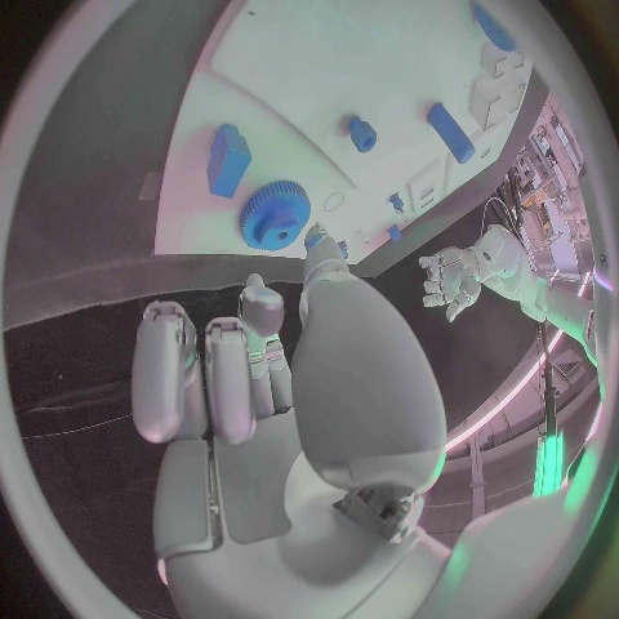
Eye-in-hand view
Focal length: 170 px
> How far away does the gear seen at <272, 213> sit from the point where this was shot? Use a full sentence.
The gear seen at <272, 213> lies at roughly 124 mm from the camera.
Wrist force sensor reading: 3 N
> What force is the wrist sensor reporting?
3 N
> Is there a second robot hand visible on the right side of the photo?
Yes, there is.
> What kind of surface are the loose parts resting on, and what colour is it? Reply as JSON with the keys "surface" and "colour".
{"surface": "tabletop", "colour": "white"}
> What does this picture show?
A grey robot hand is seen up close near a pale tabletop holding several blue parts, including a gear, with another robot hand off to the right.
